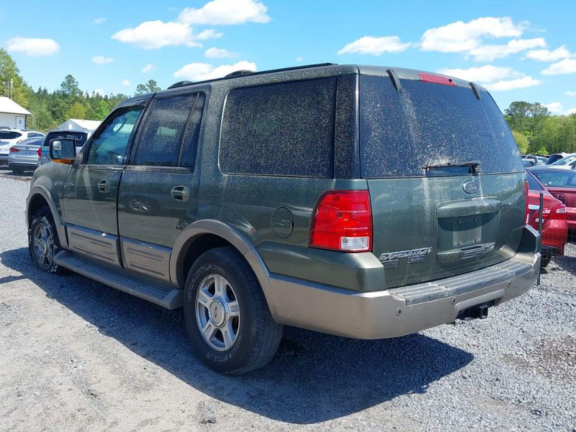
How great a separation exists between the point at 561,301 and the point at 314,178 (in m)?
4.13

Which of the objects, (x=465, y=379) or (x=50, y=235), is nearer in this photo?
(x=465, y=379)

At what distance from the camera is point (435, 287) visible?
3391 millimetres

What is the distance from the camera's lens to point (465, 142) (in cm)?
376

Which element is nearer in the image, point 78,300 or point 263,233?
point 263,233

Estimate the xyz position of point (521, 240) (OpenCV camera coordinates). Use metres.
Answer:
(1.81, 0.19, 4.25)

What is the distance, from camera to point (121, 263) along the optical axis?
15.9 feet

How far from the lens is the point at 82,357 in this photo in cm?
410

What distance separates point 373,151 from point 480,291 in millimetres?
1227

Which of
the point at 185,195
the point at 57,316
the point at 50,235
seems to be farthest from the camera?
the point at 50,235

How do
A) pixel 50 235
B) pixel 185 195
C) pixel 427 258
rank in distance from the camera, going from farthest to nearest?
1. pixel 50 235
2. pixel 185 195
3. pixel 427 258

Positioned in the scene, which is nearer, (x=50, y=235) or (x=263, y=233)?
(x=263, y=233)

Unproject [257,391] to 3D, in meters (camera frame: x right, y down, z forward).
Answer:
(-0.21, 1.19, 3.69)

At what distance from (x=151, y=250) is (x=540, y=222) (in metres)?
3.52

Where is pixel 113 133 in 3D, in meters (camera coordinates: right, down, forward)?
(-1.69, -0.80, 5.16)

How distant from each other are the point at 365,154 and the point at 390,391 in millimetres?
1694

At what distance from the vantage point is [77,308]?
5.26 metres

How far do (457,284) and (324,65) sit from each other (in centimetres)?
165

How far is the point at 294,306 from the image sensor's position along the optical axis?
131 inches

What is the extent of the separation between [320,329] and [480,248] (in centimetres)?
132

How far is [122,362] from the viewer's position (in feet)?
13.3

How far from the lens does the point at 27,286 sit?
19.4 feet

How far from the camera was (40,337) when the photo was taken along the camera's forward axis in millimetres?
4472
